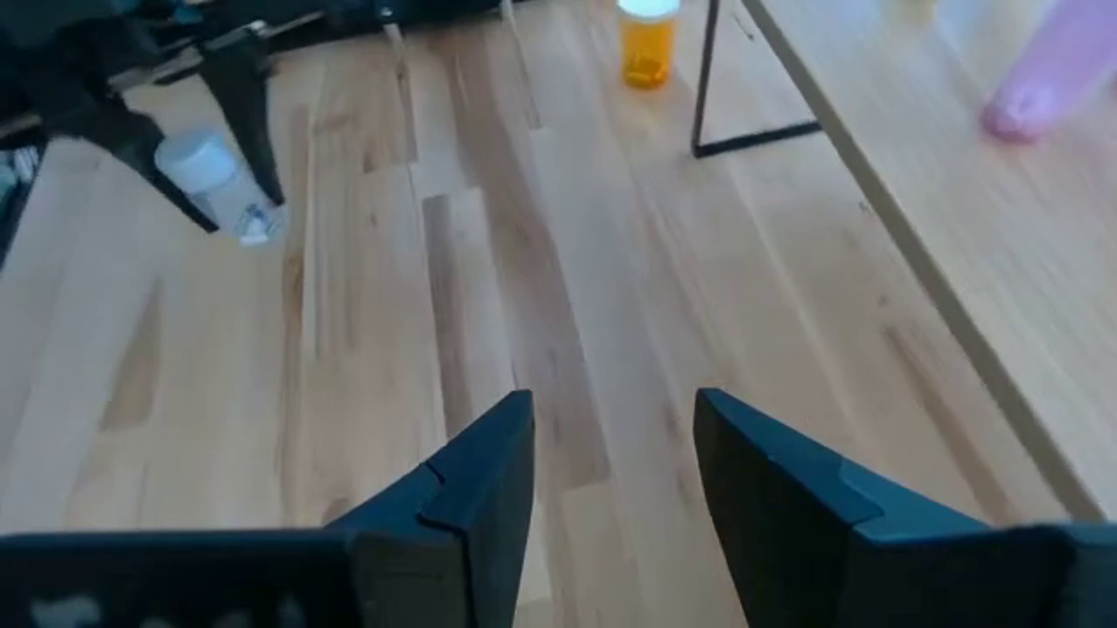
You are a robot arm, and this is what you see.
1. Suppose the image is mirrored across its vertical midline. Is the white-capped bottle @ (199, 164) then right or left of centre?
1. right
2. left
1
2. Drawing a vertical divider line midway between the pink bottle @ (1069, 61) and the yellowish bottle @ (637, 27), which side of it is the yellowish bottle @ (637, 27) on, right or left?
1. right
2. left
2
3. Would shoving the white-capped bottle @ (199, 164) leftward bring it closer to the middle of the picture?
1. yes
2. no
2
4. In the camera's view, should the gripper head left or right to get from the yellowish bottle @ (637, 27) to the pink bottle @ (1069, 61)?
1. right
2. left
1
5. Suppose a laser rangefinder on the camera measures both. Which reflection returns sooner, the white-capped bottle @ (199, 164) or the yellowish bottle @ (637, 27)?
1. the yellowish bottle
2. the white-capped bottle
2
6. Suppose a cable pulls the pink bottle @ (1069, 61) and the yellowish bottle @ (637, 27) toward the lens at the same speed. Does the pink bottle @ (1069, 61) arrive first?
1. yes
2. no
1
